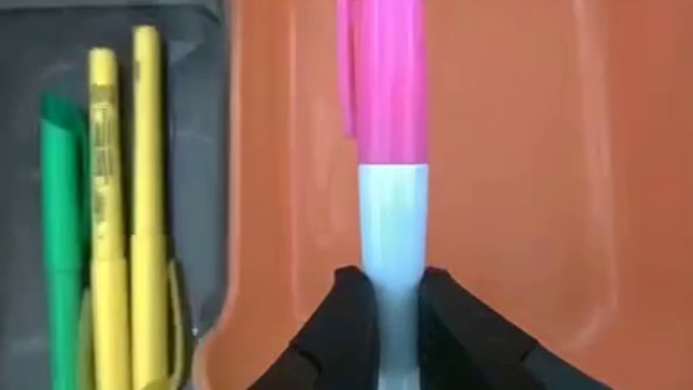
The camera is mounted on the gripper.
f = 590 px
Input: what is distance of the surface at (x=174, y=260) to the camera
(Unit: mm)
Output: around 204 millimetres
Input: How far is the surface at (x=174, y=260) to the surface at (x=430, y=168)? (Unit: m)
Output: around 0.097 metres
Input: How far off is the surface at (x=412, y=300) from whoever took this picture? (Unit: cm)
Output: around 9.5 centimetres
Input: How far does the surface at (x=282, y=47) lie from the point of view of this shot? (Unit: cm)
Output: around 20.8 centimetres
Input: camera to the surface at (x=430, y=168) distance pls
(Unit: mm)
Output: around 212 millimetres
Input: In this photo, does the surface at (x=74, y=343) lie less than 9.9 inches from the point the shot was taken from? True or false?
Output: true
